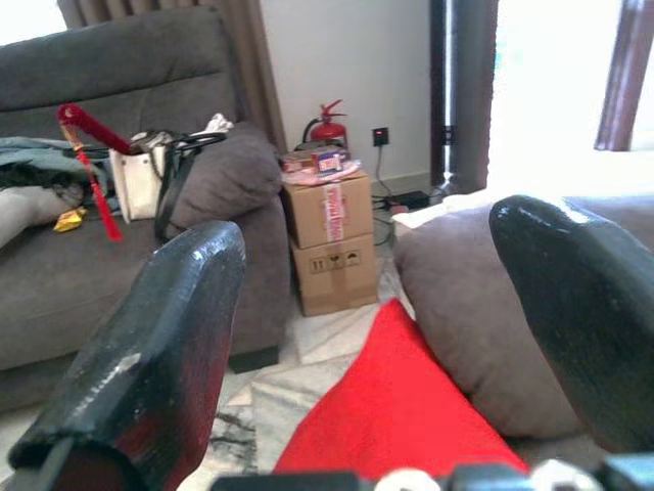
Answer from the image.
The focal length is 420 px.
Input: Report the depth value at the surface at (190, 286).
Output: 6.7 centimetres.
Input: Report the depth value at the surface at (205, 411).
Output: 7.4 centimetres.
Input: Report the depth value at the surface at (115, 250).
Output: 88.8 centimetres.
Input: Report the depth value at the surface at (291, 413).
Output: 94.4 centimetres.
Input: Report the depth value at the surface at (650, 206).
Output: 46.1 centimetres.
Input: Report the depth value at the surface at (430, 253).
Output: 46.2 centimetres.
